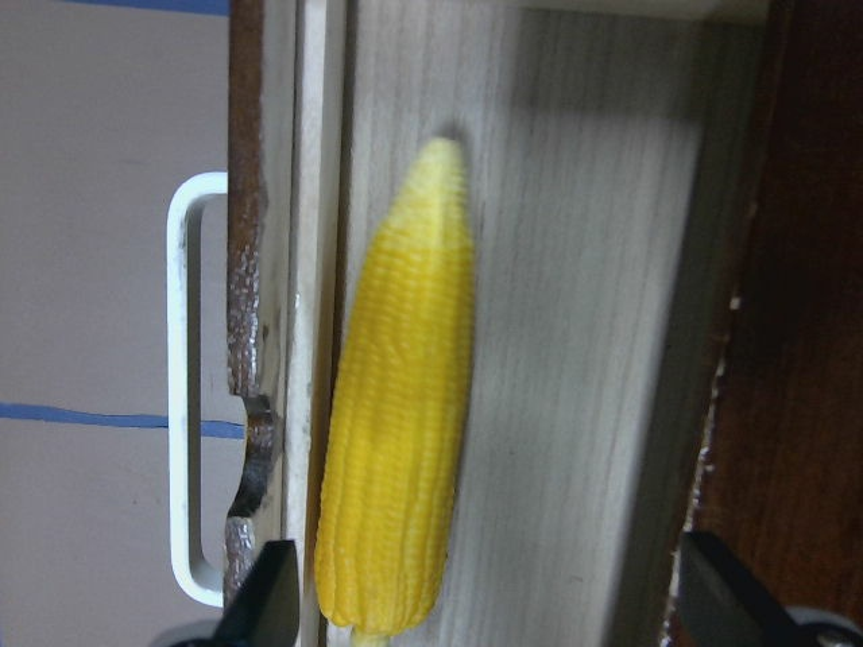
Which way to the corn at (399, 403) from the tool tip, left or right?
left
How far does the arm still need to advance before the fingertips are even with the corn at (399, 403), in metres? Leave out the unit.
0.026
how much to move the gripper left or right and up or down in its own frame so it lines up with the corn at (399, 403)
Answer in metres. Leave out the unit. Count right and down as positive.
(-0.023, -0.032)
